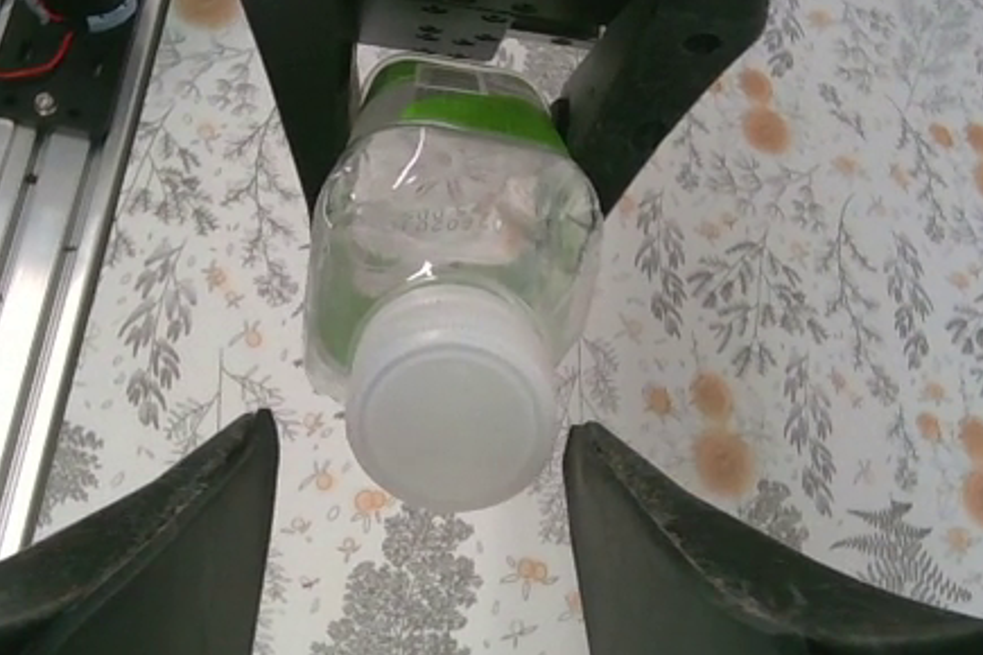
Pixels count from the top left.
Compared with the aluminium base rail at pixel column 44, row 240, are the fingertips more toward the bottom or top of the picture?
Bottom.
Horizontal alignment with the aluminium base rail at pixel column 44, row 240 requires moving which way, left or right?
Left.
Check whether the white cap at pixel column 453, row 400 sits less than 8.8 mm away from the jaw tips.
No.
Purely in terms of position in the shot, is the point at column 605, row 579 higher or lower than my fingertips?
Lower.
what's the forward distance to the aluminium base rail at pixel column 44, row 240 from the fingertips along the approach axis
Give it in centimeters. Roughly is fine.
27 cm.
